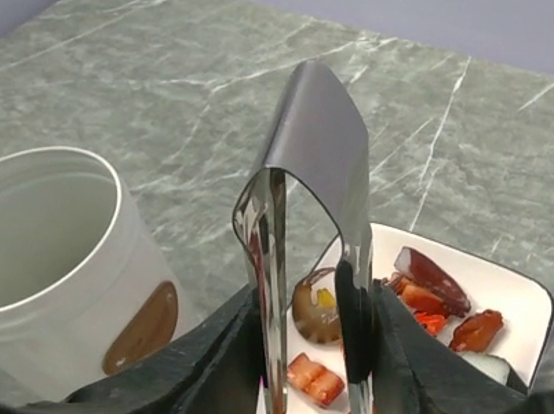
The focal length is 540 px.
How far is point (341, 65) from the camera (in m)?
0.563
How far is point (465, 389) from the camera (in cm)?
7.8
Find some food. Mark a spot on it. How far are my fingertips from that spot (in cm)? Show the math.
Where the fingertips would meet: pixel (316, 298), depth ≈ 14.9 cm
Food: pixel (312, 377), depth ≈ 32.4 cm
Forward = object depth - fingertip depth = 32.4 - 14.9 = 17.5 cm
Right of the fingertips ≈ -0.9 cm
Down from the fingertips ≈ 7.0 cm
Distance = √(forward² + right² + down²) = √(17.5² + (-0.9)² + 7.0²) = 18.9 cm
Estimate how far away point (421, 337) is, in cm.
10.4
